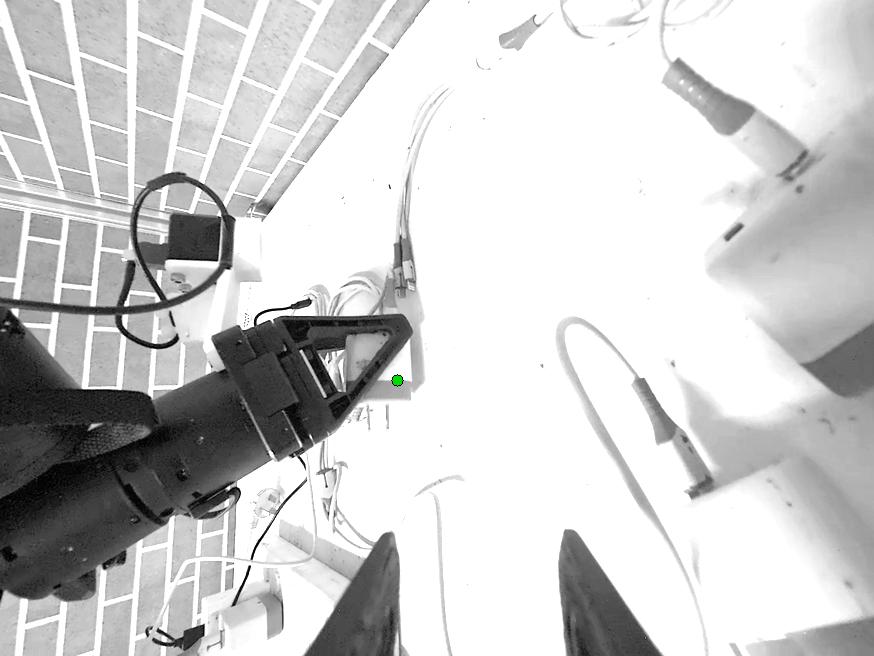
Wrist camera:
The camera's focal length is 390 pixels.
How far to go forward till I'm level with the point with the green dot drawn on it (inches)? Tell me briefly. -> Still 6.0 inches.
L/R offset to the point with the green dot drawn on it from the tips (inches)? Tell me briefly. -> 1.9 inches left.
